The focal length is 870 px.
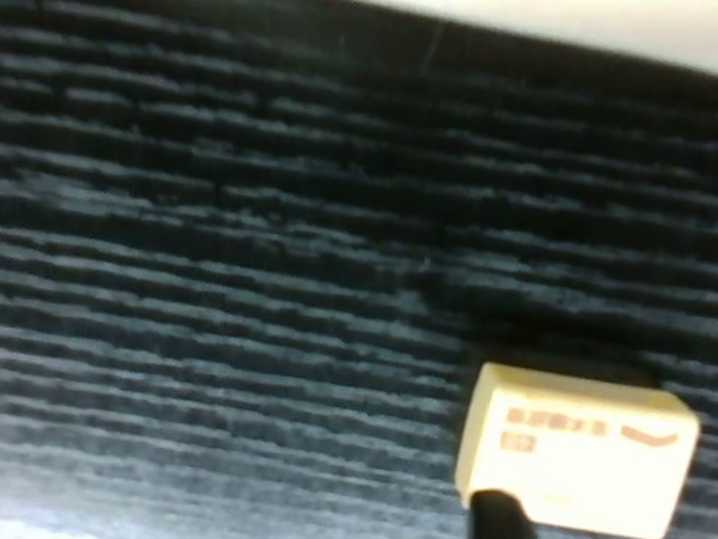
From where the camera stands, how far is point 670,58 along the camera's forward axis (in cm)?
12.2

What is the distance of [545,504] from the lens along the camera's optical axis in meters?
0.125

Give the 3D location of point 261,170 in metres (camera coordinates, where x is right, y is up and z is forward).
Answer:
(-0.014, 0.014, 0.122)

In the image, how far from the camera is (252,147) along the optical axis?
12.2 cm

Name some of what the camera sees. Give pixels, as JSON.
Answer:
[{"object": "eraser", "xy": [581, 454]}]

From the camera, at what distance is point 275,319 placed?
0.128 m

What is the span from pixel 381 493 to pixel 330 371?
22 mm

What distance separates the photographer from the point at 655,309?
0.131m

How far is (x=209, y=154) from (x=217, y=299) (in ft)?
0.069

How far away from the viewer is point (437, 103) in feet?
0.399

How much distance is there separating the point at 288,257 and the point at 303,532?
0.149 feet

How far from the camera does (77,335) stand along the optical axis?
127mm

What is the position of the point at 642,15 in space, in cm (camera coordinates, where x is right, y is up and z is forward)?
(3.8, 3.4, 12.0)

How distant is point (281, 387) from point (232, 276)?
0.019 m

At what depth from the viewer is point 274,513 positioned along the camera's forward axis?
13.7cm
